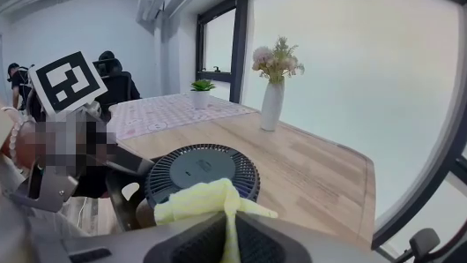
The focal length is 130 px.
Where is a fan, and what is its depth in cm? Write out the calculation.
Position in the image: (190, 165)
Endpoints: (146, 178), (257, 170)
Span in the image = √((257 - 146)² + (178 - 170)²) = 111 px
Real span ≈ 13.9 cm
Distance = focal length · real span / span in the image = 130 · 13.9 / 111 = 16.3 cm
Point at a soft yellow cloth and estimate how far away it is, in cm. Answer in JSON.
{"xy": [216, 197], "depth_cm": 12.1}
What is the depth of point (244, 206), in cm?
12.0
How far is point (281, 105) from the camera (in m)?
0.450
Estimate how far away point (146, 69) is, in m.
2.079
